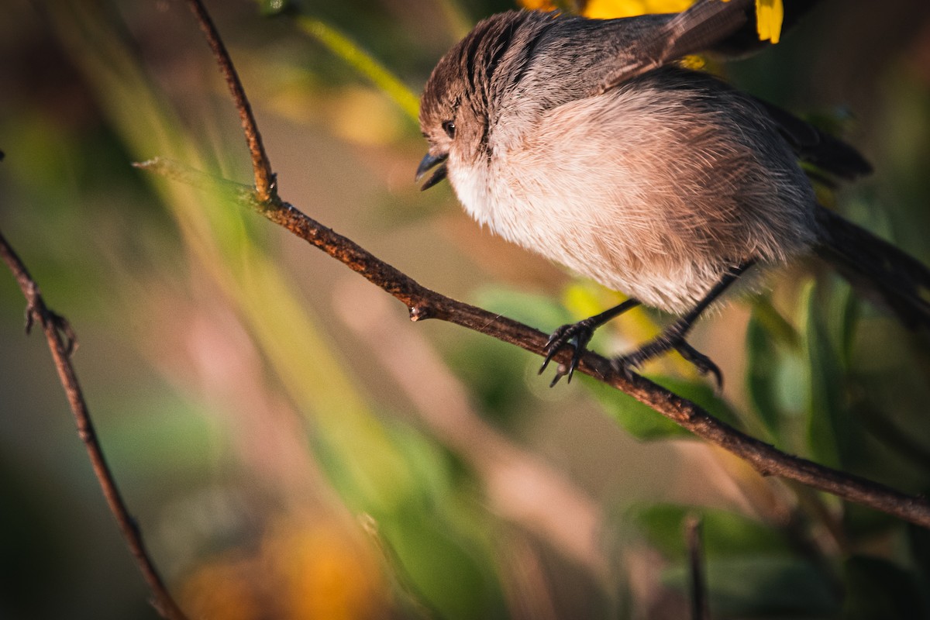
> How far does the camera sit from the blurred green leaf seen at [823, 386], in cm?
15.7 cm, roughly.
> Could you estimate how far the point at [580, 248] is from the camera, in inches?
Around 6.6 in.
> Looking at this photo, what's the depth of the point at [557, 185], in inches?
Maybe 6.5 in.
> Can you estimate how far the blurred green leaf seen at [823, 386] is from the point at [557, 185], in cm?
Just about 4.7 cm.
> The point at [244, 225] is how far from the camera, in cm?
It's roughly 19.4 cm from the lens.
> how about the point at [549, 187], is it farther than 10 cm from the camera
Yes.
